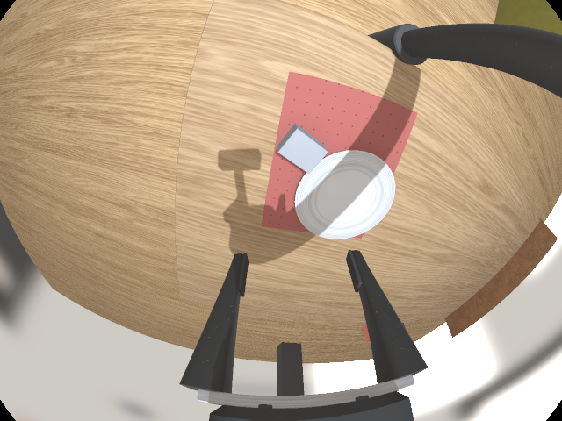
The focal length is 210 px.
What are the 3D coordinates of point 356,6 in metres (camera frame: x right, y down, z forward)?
(0.360, -0.967, 0.615)

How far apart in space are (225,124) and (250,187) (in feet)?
0.514

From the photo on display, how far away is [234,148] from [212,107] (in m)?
0.101

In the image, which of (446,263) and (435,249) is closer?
(435,249)

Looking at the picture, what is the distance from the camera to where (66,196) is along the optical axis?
3.951ft

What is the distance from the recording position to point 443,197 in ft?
1.642

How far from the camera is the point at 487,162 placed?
1.378 ft

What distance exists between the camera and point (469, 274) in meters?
0.795

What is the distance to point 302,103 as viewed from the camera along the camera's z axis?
37.0 centimetres

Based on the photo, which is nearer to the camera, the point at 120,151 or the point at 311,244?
the point at 311,244

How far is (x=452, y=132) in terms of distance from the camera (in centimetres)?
38.1

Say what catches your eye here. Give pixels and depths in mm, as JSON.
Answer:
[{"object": "block", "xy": [301, 148], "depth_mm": 380}, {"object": "plate", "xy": [345, 195], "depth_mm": 491}]

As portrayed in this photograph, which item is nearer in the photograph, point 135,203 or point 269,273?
point 269,273

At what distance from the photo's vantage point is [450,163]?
0.434 metres

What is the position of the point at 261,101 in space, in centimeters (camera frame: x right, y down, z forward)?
(-3.8, -21.0, 36.7)

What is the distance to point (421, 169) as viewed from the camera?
1.475 ft

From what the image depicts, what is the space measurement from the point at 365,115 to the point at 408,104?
0.109 m

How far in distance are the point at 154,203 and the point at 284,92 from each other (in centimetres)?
129.4
